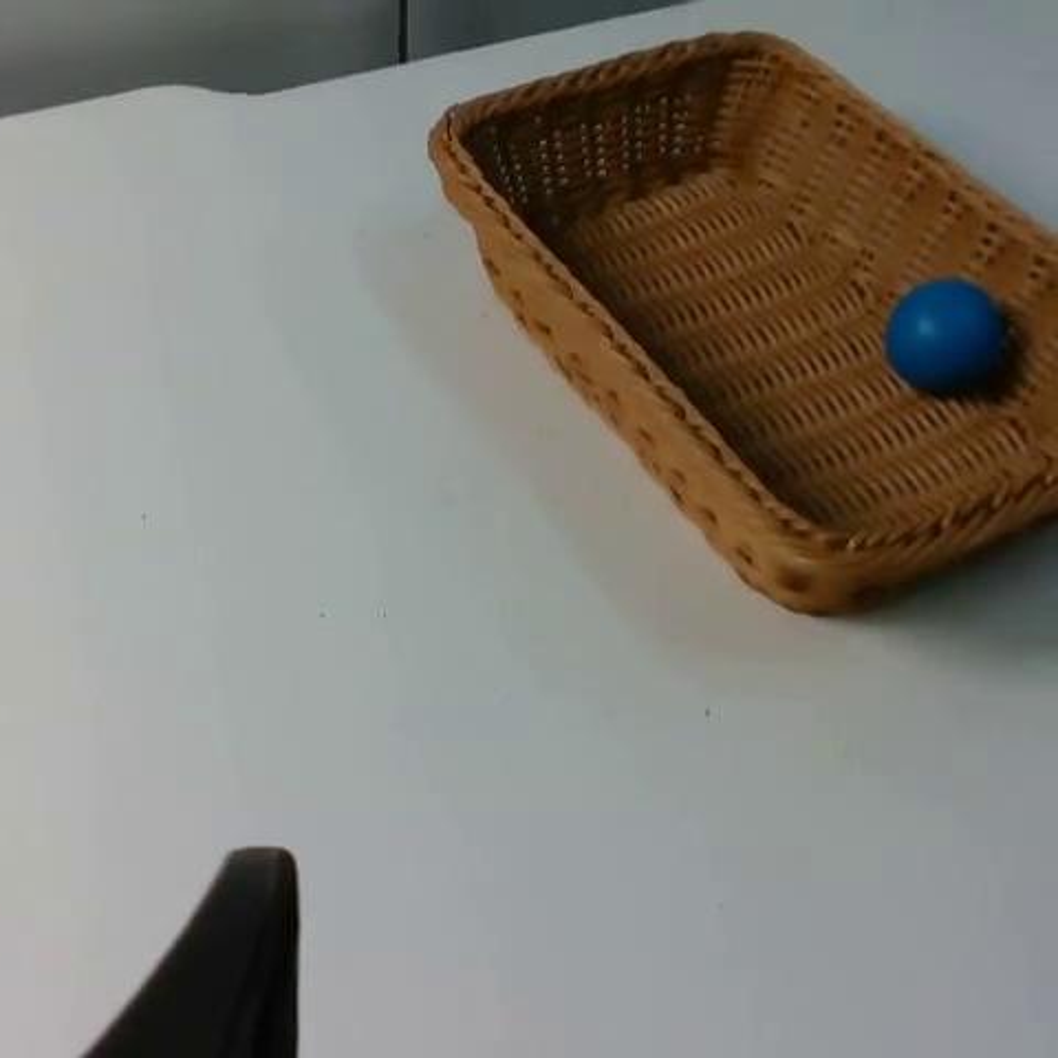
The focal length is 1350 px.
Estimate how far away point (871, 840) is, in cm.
43.3
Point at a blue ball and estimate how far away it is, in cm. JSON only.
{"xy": [948, 329], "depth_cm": 53.3}
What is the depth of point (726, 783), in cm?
44.6
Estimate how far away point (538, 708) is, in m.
0.46
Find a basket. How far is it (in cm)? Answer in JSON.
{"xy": [702, 219], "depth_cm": 63.9}
